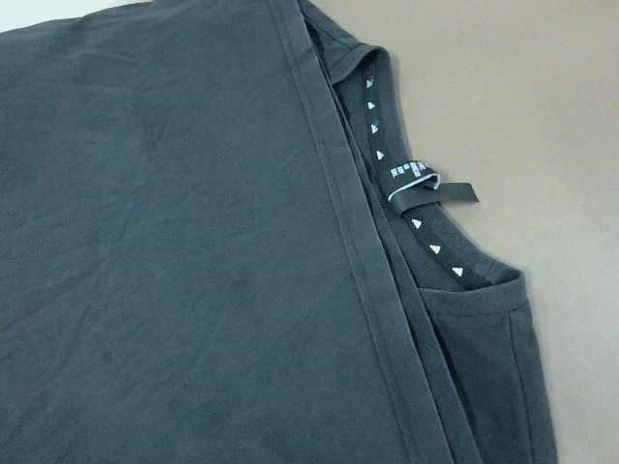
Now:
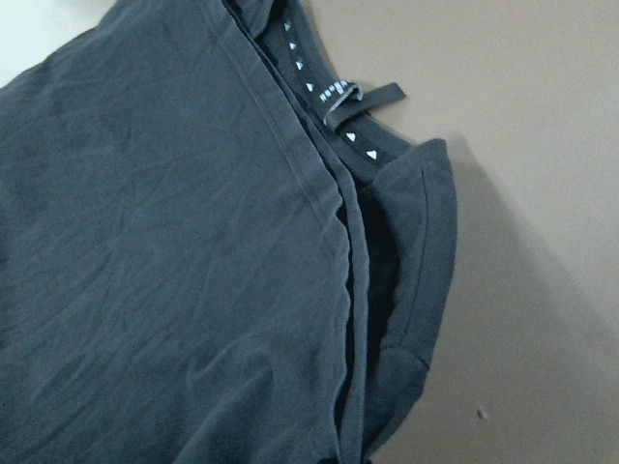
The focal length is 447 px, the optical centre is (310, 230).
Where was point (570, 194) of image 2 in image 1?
out of view
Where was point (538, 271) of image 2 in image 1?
out of view
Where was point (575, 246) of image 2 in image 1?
out of view
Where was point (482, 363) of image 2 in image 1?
out of view
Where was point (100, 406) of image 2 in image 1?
out of view
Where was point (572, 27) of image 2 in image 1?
out of view
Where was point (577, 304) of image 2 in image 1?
out of view
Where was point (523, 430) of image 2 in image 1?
out of view
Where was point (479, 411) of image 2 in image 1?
out of view
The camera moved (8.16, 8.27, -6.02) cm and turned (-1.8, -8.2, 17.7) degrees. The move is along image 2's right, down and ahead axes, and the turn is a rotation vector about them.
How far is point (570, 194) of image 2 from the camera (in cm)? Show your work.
Match in image 1: out of view, so can't triangulate
Depth by eye ≈ 24.8 cm
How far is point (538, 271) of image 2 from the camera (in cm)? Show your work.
Match in image 1: out of view, so can't triangulate
Depth by eye ≈ 24.6 cm
